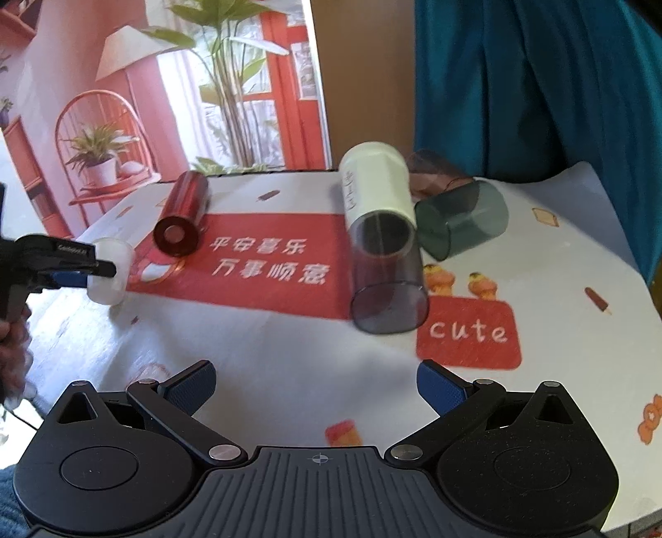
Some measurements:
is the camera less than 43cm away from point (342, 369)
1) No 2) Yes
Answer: 2
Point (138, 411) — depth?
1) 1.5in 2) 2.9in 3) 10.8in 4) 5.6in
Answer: 2
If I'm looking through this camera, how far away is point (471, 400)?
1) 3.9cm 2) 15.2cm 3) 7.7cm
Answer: 3
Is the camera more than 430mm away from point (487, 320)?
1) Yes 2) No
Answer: 2
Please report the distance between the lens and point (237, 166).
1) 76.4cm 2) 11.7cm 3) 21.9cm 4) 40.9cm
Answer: 1
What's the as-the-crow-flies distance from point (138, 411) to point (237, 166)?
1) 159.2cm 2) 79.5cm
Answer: 2
